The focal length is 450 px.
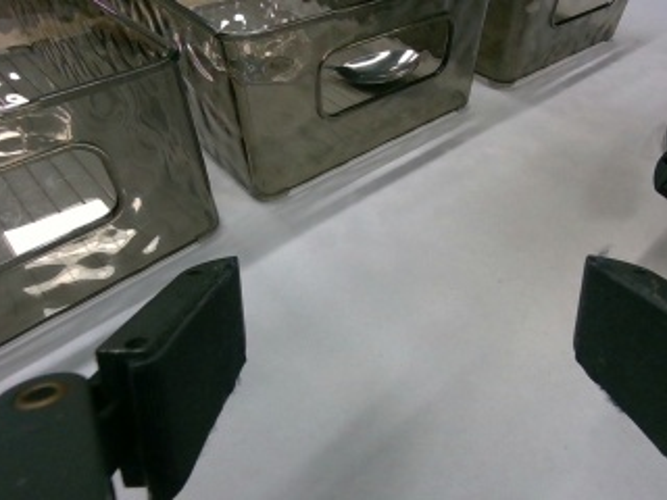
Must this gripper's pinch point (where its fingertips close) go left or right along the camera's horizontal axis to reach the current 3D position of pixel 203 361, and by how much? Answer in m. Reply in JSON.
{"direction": "left", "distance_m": 0.043}

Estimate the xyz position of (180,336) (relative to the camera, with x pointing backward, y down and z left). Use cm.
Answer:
(-7.4, 1.4, 2.4)

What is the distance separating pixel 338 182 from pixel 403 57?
0.317 feet

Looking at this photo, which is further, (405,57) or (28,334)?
(405,57)

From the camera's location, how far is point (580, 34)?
1.004ft

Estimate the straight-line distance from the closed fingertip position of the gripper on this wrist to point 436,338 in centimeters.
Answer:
5.7

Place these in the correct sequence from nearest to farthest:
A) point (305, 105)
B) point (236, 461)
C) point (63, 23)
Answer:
point (236, 461) < point (305, 105) < point (63, 23)

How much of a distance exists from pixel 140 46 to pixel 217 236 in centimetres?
7.7

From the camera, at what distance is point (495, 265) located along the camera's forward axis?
183 millimetres

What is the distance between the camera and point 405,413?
14.1 cm

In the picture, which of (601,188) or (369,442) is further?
(601,188)

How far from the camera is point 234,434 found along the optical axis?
0.14 m

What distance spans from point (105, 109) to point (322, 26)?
0.08 metres

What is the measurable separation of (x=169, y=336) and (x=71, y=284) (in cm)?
11.7

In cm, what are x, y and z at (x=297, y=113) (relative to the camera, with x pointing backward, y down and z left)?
(-19.2, -5.7, 1.5)

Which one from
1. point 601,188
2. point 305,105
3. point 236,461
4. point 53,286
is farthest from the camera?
point 601,188

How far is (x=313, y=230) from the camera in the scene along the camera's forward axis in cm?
20.2

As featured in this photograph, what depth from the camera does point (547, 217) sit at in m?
0.20

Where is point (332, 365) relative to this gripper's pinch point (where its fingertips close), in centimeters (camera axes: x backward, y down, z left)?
(-4.3, 3.2, 2.0)

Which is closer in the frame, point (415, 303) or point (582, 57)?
point (415, 303)

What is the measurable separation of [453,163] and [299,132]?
0.09 metres

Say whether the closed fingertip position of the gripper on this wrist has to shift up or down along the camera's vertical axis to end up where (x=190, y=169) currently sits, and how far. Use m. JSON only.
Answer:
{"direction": "up", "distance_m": 0.038}

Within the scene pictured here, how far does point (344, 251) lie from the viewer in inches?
7.57

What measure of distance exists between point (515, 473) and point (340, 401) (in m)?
0.06

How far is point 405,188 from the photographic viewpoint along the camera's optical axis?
0.724ft

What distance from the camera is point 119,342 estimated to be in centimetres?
7.0

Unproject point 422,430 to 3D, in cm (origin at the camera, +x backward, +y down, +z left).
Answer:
(-13.8, 5.6, -2.8)
